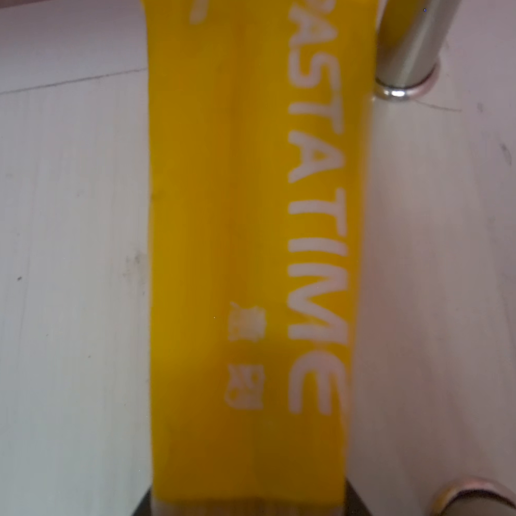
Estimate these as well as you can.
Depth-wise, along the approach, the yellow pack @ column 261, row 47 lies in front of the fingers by 0.03 meters.
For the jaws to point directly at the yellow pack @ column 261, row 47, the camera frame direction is up.
